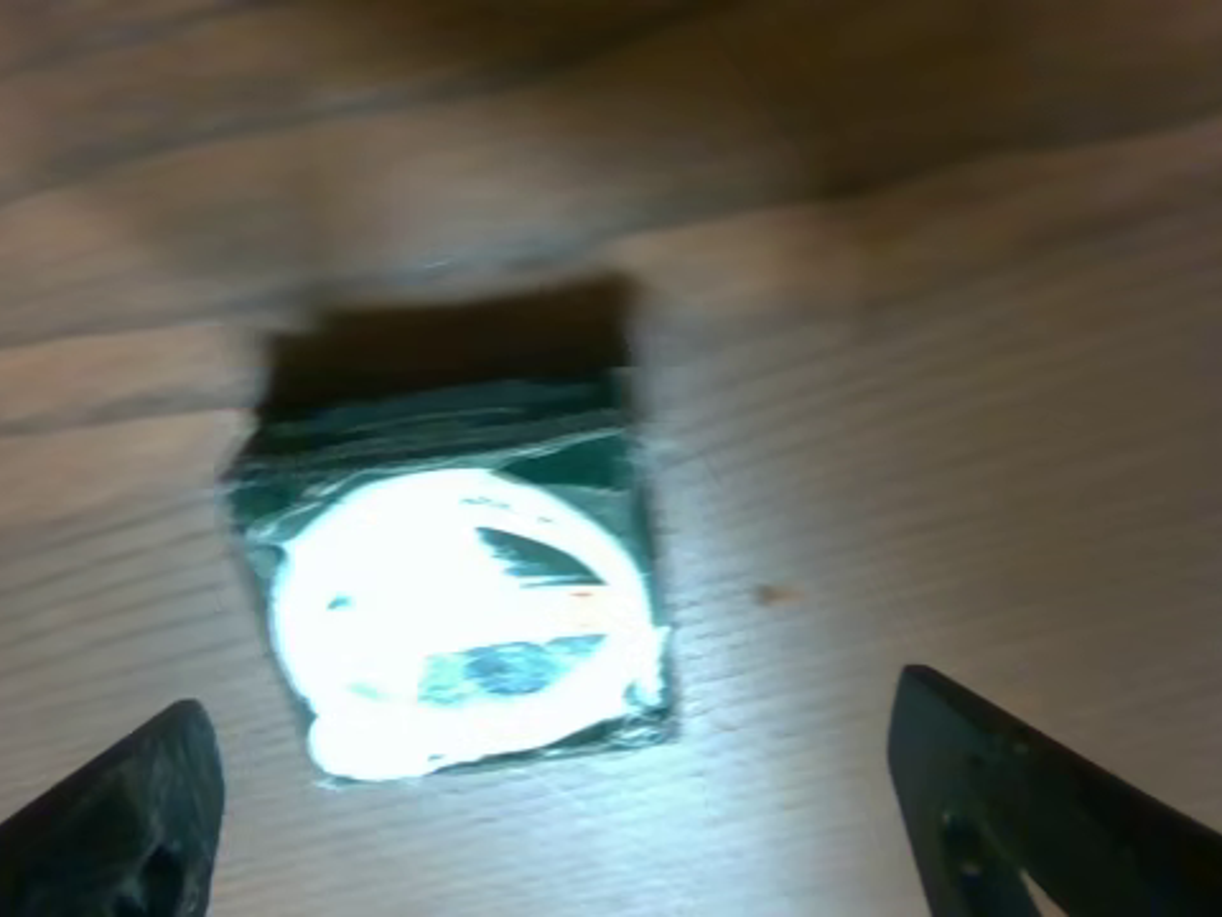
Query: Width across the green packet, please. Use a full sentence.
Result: The width of the green packet is 5.7 cm.
